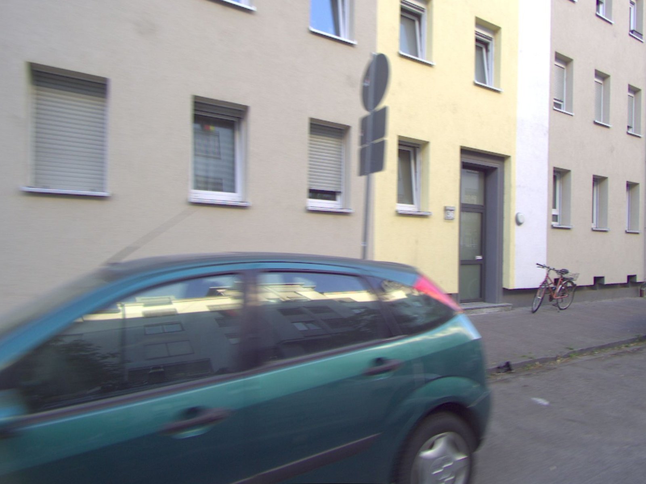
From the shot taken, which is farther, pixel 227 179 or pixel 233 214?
pixel 227 179

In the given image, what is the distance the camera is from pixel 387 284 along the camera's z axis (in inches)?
87.5

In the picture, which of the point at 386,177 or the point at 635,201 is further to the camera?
the point at 635,201

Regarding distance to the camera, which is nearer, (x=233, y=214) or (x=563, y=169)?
(x=233, y=214)

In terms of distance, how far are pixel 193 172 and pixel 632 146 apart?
495 inches

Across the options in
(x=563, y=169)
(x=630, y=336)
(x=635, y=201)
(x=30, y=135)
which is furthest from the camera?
(x=635, y=201)

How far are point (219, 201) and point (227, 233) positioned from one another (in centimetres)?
46

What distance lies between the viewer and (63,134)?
5.07 meters

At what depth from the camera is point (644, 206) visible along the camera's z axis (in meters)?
12.3

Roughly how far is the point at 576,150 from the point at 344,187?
7183 millimetres

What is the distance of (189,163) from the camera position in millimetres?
5890

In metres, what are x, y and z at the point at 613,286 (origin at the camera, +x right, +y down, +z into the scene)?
(8.61, 1.27, 11.40)

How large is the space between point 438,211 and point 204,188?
4.41 meters

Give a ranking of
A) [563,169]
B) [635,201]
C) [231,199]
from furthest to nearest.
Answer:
1. [635,201]
2. [563,169]
3. [231,199]

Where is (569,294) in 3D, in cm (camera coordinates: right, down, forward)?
(592, 122, 930)

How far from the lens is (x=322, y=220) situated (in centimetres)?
654

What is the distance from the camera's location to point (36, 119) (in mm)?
4940

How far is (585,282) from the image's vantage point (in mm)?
10981

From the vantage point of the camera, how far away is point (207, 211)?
18.5ft

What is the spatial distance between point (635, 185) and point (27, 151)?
14628mm

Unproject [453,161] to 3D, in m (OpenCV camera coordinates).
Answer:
(2.63, -1.57, 7.92)

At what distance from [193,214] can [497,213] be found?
6.61m

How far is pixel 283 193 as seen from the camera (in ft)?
20.3
